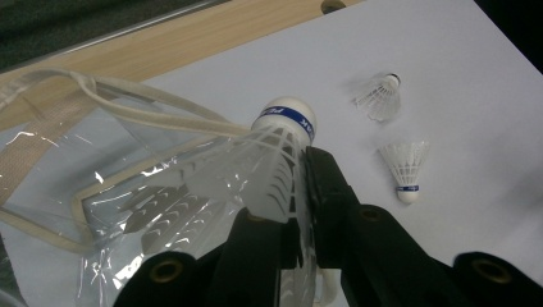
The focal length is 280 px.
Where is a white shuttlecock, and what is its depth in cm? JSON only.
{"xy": [404, 155], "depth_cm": 34.9}
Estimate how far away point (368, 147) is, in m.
0.393
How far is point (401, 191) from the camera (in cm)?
35.9
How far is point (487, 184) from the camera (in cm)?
39.7
